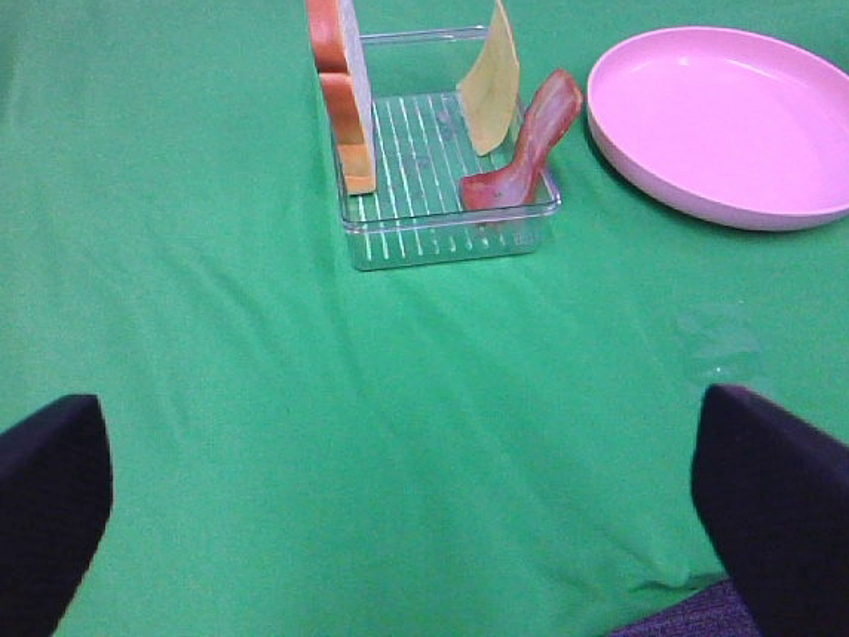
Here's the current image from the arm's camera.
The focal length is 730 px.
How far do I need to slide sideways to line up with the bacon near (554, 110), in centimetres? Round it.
10 to the right
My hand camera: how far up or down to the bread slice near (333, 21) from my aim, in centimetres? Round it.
5 up
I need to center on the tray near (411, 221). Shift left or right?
right
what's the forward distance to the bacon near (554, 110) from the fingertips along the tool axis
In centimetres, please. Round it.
35
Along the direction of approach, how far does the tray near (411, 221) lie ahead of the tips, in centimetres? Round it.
31
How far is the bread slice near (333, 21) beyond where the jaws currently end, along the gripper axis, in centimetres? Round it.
33
